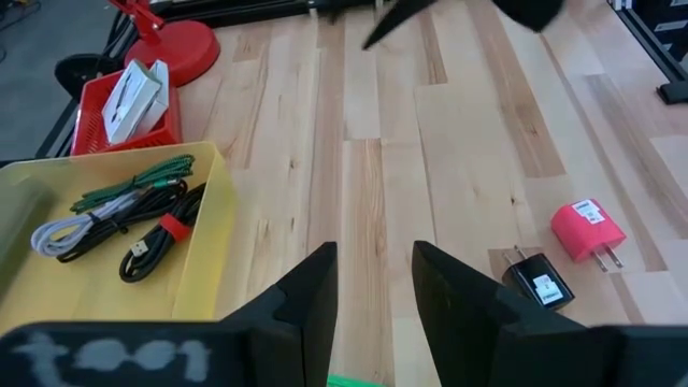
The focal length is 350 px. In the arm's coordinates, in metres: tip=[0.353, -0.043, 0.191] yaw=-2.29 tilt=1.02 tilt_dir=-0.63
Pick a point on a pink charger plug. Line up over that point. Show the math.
Pink charger plug: at (586, 228)
Where the gripper would land: (395, 380)
Offset right in the image ~ 0.159 m
Offset up in the image ~ 0.096 m
Image right, in the arm's axes = (cos(yaw), sin(yaw)) = (cos(-2.29), sin(-2.29)) = (-0.659, -0.752)
Image up, in the arm's axes = (-sin(yaw), cos(yaw)) = (0.752, -0.659)
Move = offset right * image right + offset up * image up = 0.159 * (-0.659, -0.752) + 0.096 * (0.752, -0.659) = (-0.033, -0.183) m
Target = tip + move = (0.353, -0.043) + (-0.033, -0.183) = (0.320, -0.226) m
Length of the move = sqrt((-0.033)**2 + (-0.183)**2) = 0.186 m
Lined up to begin with (within 0.02 m)? 0.186 >= 0.02, so no
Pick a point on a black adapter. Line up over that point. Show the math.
Black adapter: at (538, 282)
Where the gripper would land: (395, 380)
Offset right in the image ~ 0.111 m
Offset up in the image ~ 0.056 m
Image right, in the arm's axes = (cos(yaw), sin(yaw)) = (cos(-2.29), sin(-2.29)) = (-0.659, -0.752)
Image up, in the arm's axes = (-sin(yaw), cos(yaw)) = (0.752, -0.659)
Move = offset right * image right + offset up * image up = 0.111 * (-0.659, -0.752) + 0.056 * (0.752, -0.659) = (-0.031, -0.120) m
Target = tip + move = (0.353, -0.043) + (-0.031, -0.120) = (0.322, -0.163) m
Length of the move = sqrt((-0.031)**2 + (-0.120)**2) = 0.124 m
Lined up to begin with (within 0.02 m)? 0.124 >= 0.02, so no
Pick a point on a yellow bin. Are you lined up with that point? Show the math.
Yellow bin: at (204, 204)
Where the gripper would land: (395, 380)
Offset right in the image ~ -0.155 m
Offset up in the image ~ 0.131 m
Image right, in the arm's axes = (cos(yaw), sin(yaw)) = (cos(-2.29), sin(-2.29)) = (-0.659, -0.752)
Image up, in the arm's axes = (-sin(yaw), cos(yaw)) = (0.752, -0.659)
Move = offset right * image right + offset up * image up = -0.155 * (-0.659, -0.752) + 0.131 * (0.752, -0.659) = (0.201, 0.030) m
Target = tip + move = (0.353, -0.043) + (0.201, 0.030) = (0.554, -0.013) m
Length of the move = sqrt(0.201**2 + 0.030**2) = 0.203 m
Lined up (within 0.02 m)? 0.203 >= 0.02, so no
